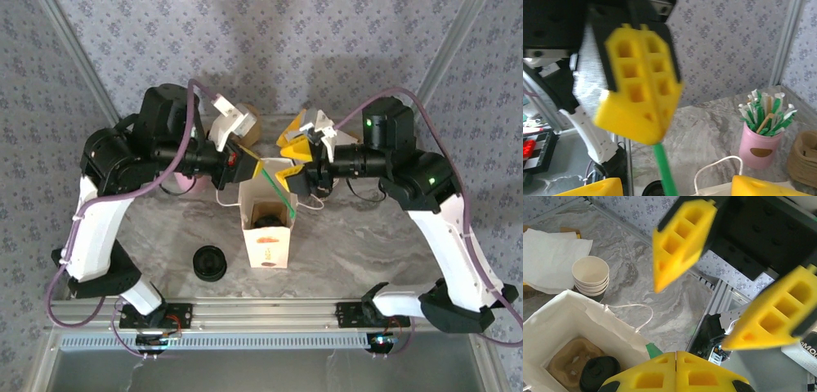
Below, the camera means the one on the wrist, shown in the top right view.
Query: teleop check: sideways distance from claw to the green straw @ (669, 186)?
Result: Left by 0.004 m
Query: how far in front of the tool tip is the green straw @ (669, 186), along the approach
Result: 0.024 m
